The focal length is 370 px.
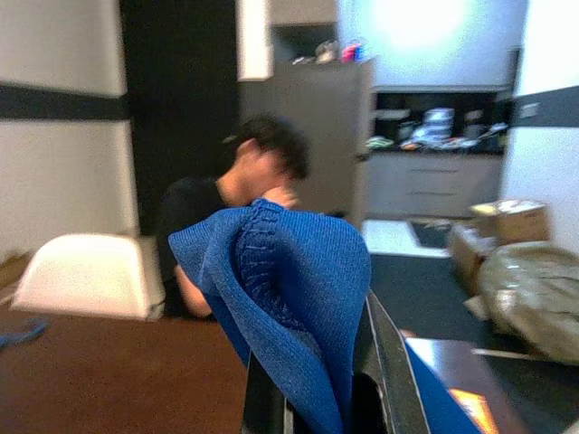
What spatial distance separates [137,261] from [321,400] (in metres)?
0.973

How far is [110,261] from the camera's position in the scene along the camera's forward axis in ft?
3.129

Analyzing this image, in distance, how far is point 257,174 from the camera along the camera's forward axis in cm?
100.5

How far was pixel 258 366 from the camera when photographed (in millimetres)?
71

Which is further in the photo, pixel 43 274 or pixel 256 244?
pixel 43 274

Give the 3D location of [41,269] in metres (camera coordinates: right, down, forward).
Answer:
(-0.633, 0.137, 0.933)

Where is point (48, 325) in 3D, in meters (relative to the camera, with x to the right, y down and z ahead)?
(-0.507, 0.230, 0.770)

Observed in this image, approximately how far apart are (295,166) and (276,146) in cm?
8.0

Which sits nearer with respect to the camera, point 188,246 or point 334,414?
point 334,414

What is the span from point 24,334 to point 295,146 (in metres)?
0.739

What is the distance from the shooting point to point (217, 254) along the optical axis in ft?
0.251

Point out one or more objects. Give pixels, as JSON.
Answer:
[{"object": "person", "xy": [192, 206]}]

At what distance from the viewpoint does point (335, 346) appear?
0.068 meters

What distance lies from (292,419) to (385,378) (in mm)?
18

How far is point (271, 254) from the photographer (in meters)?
0.075

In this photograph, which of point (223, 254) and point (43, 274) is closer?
point (223, 254)

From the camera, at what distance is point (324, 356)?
0.224 feet

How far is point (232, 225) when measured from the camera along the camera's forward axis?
81 millimetres
